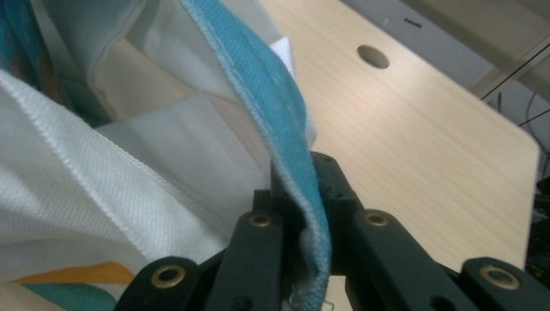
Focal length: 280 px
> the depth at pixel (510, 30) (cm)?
121.4 cm.
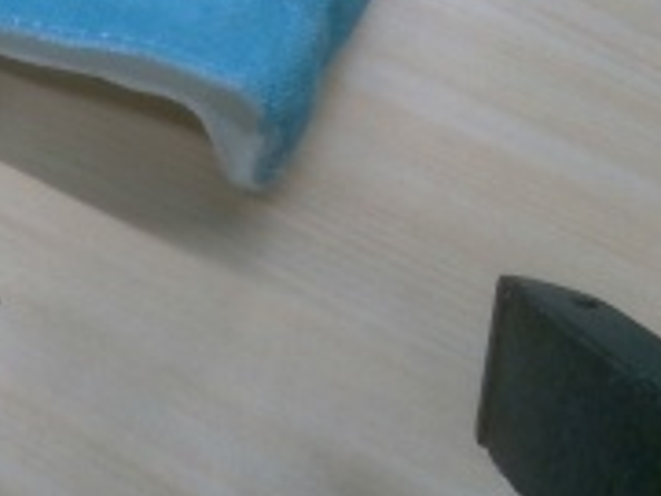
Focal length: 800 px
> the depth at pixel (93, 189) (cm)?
15.1 cm.
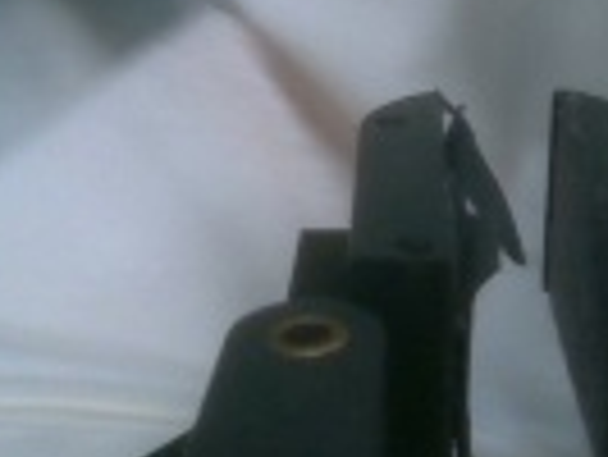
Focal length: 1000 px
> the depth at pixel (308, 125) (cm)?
18.5 cm.
